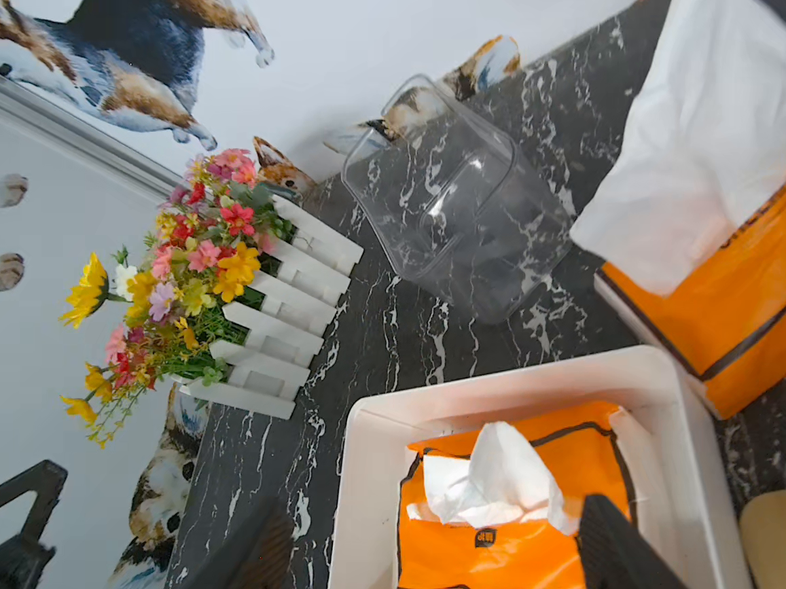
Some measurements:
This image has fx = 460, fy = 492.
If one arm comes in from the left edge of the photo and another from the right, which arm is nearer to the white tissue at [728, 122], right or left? right
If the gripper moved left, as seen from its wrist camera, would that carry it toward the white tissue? no
